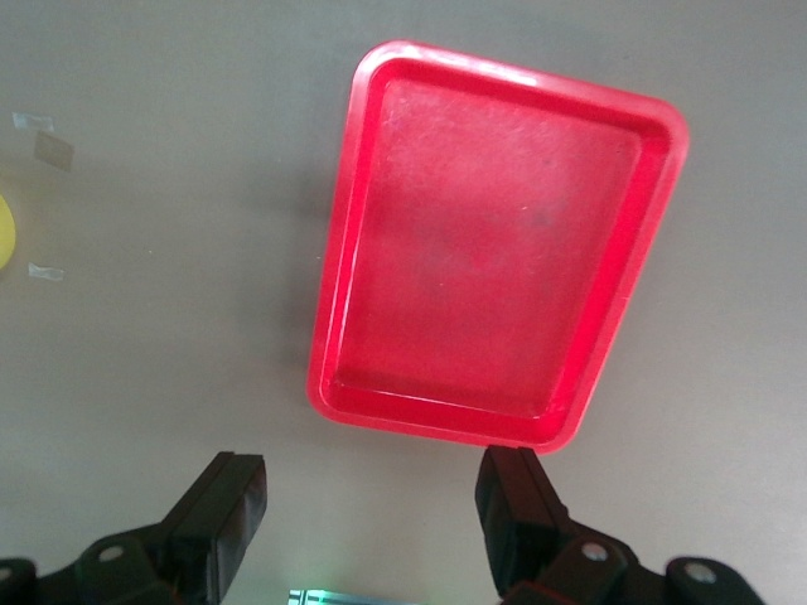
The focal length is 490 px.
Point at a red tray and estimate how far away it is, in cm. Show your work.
Position in the image: (502, 189)
Endpoints: (445, 437), (530, 70)
Size in pixels = sqrt((530 - 445)**2 + (437 - 70)**2) = 377 px
Actual size ~ 32.8 cm
Distance from the camera = focal length * actual size / size in pixels = 490 * 32.8 / 377 = 42.6 cm
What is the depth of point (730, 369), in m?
0.48
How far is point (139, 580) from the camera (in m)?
0.09
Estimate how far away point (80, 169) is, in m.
0.41
